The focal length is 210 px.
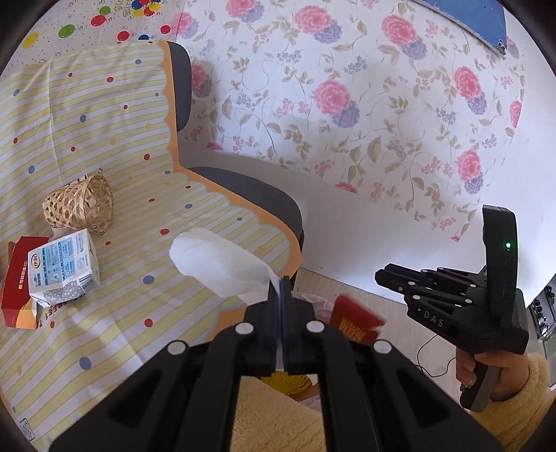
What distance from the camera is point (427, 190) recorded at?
1.851 feet

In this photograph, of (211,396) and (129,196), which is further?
(129,196)

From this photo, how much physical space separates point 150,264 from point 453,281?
36.1 centimetres

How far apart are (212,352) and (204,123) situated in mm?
807

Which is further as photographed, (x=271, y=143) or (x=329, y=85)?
(x=271, y=143)

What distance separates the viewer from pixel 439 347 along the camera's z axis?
691 mm

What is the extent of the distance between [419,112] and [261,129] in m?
0.503

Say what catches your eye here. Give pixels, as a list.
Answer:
- red box (17, 296)
- small white pack (63, 268)
- woven basket (82, 205)

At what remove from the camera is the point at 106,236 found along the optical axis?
0.261 meters

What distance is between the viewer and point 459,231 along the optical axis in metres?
0.584

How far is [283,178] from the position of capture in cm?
72.2

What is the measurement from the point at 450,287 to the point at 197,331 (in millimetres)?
278

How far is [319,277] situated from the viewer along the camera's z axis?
0.911 metres

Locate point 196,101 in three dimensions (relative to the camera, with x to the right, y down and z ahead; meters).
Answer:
(-0.300, -0.490, 0.639)

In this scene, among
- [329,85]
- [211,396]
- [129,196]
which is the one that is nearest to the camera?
[211,396]

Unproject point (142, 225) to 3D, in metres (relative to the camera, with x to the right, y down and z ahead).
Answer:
(-0.222, -0.014, 0.302)

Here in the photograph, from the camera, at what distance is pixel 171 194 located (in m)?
0.386

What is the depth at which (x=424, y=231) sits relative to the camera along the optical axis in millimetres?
642
